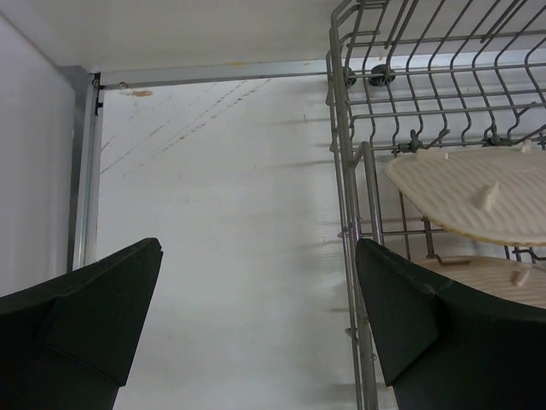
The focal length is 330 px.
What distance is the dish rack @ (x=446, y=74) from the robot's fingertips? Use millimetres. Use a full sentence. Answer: The Euclidean distance from the gripper fingertips to the dish rack @ (x=446, y=74) is 429 mm.
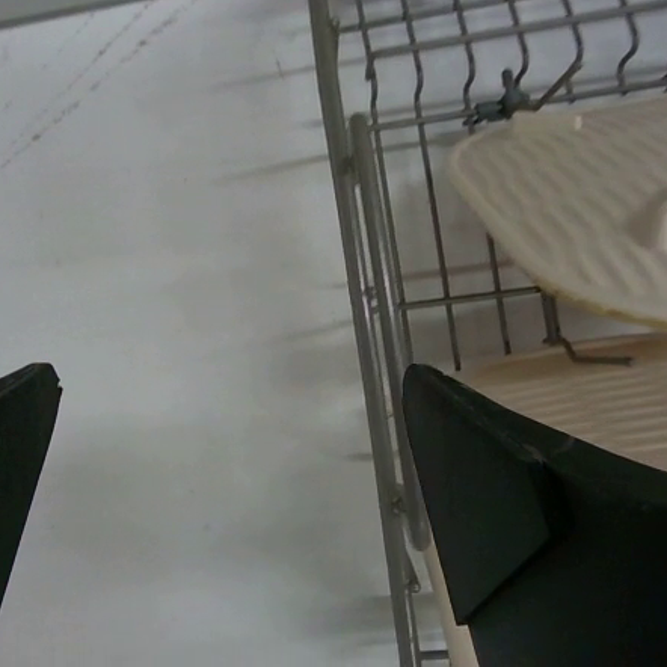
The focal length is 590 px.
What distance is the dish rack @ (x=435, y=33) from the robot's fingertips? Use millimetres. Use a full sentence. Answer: The Euclidean distance from the gripper fingertips to the dish rack @ (x=435, y=33) is 327 mm.
